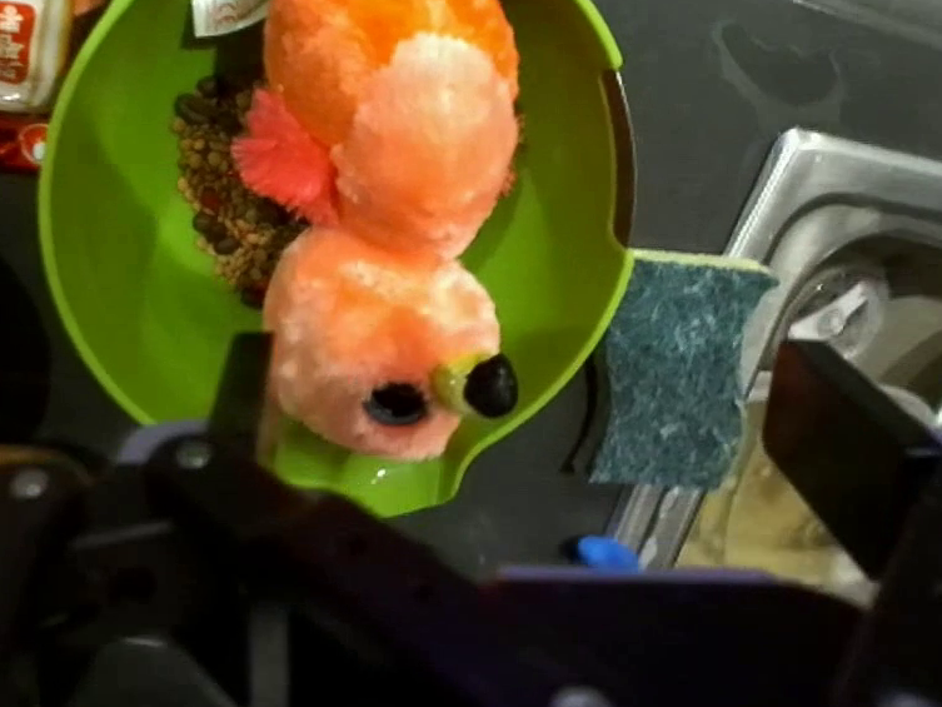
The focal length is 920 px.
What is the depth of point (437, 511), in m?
0.434
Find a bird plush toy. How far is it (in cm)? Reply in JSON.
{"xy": [383, 125], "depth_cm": 25.0}
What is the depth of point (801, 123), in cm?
39.8
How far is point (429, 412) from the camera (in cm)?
28.8
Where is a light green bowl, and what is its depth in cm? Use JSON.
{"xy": [154, 315], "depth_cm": 33.2}
